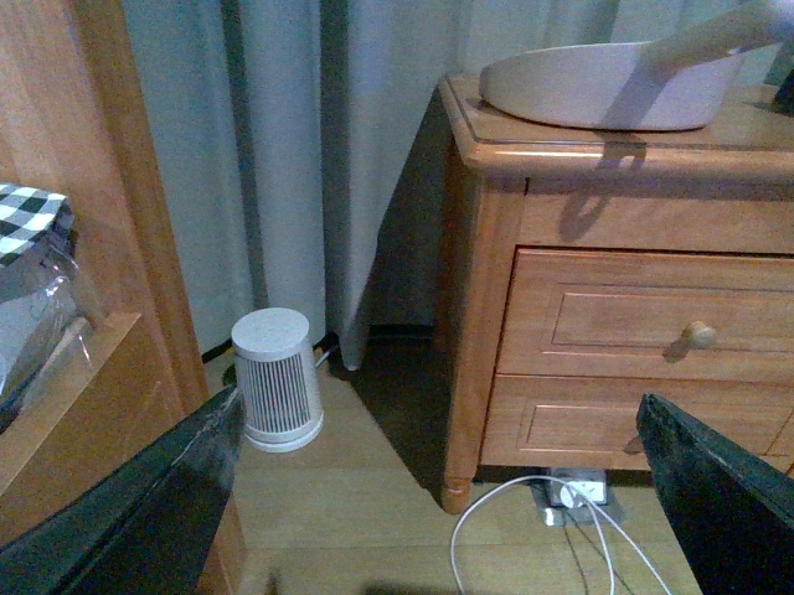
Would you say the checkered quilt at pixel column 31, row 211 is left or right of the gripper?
Left.
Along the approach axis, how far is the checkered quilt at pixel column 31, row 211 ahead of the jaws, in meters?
Approx. 0.209 m.
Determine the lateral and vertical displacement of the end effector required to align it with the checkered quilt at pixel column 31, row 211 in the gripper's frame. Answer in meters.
0.229 m left / 0.030 m down.
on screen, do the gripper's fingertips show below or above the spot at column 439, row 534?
Above.
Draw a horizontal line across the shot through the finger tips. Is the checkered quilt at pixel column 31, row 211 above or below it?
Above.
